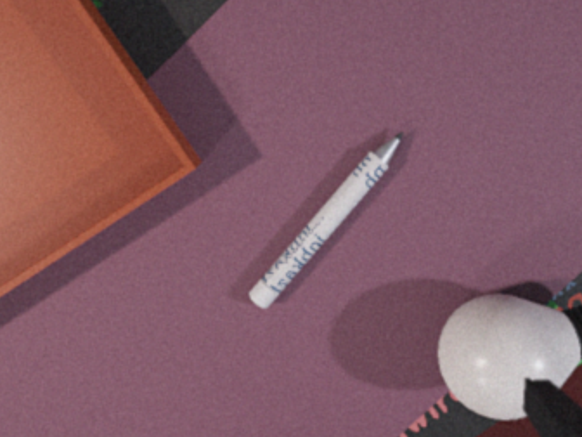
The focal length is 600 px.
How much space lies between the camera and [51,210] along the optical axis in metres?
0.29

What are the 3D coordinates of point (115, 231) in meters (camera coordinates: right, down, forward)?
(-0.086, 0.006, 0.298)

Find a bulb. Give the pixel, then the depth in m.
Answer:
(520, 347), 0.259 m

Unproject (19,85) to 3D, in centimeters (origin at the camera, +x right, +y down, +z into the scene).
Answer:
(-12.4, -6.1, 28.0)

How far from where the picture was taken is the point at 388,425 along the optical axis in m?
0.32

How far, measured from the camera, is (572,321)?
0.28 meters

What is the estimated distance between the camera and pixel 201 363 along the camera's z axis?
31.3cm

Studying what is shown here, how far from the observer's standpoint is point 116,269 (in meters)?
0.30

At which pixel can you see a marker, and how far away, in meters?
(324, 224), 0.289 meters

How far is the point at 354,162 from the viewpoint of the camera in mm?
295

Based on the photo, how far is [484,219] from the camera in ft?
0.99

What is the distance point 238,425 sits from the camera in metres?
0.32
